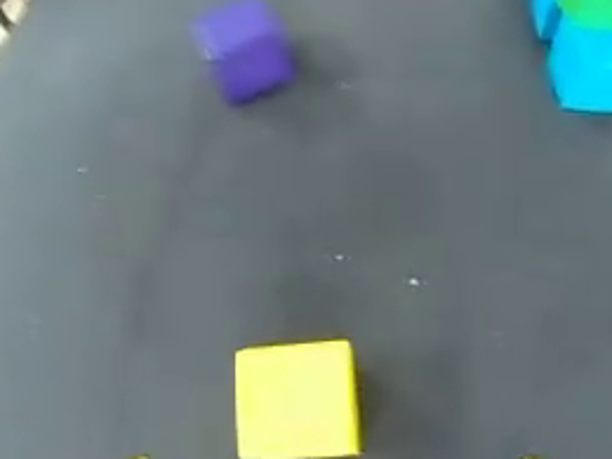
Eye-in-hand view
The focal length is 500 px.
If you read the image row by row starting at the bottom edge, which of the purple cube near x=241, y=38 or the yellow cube near x=295, y=391 comes up first? the yellow cube
If you slide a card upward over the picture from the bottom, which of the yellow cube near x=295, y=391 or the purple cube near x=241, y=38 disappears sooner? the yellow cube
